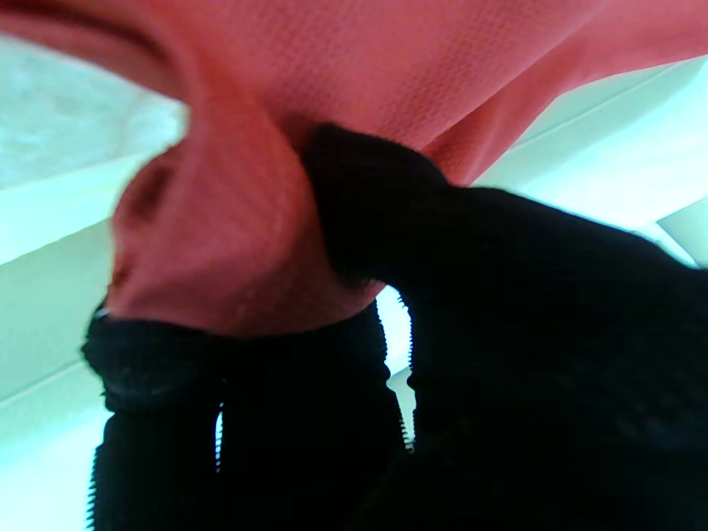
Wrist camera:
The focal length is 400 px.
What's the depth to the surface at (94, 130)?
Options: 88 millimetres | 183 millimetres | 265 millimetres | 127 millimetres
183 millimetres
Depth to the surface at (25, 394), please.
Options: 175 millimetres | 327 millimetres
175 millimetres
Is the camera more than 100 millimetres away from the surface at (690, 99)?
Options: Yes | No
Yes
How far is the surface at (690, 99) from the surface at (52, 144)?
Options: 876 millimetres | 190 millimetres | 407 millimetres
407 millimetres
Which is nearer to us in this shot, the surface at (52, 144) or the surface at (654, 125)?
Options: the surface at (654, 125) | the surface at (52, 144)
the surface at (52, 144)
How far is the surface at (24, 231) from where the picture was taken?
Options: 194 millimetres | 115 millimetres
194 millimetres
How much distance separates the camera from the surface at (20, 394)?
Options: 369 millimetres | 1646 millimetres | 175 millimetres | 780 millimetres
175 millimetres
